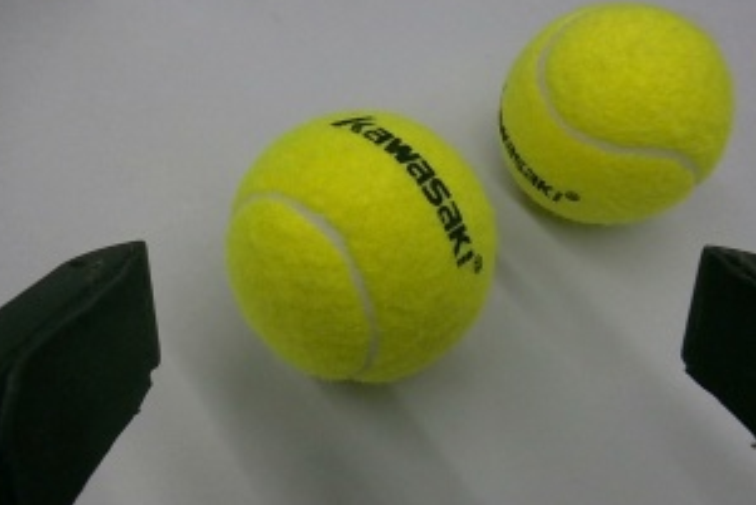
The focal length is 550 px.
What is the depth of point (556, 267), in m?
0.179
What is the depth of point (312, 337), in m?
0.115
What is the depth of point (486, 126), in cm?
21.0
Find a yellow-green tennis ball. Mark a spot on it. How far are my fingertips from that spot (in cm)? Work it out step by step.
Where the fingertips would meet: at (416, 259), depth ≈ 11.2 cm
Yellow-green tennis ball: at (616, 106), depth ≈ 14.0 cm
Forward = object depth − fingertip depth = 14.0 − 11.2 = 2.8 cm
Right of the fingertips ≈ 5.4 cm
Down from the fingertips ≈ -3.8 cm
Straight-line distance = √(forward² + right² + down²) = √(2.8² + 5.4² + (-3.8)²) = 7.2 cm
